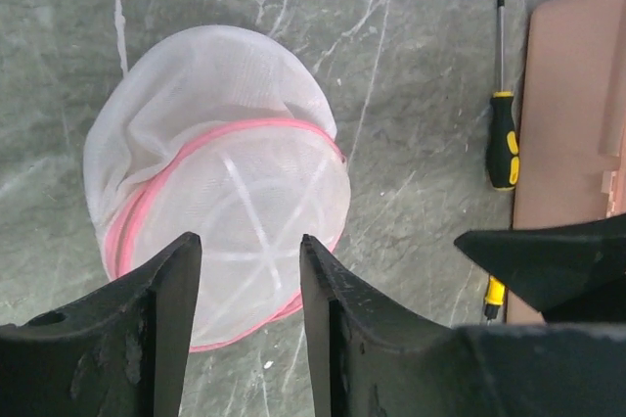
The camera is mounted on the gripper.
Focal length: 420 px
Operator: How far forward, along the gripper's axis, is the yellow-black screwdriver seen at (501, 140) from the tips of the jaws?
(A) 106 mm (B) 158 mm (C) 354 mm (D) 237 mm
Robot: D
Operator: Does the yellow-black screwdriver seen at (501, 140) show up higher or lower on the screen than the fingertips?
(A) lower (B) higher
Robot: B
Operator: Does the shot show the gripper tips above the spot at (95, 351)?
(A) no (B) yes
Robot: B
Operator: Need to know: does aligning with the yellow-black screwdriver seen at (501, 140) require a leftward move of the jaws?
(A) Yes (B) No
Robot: B
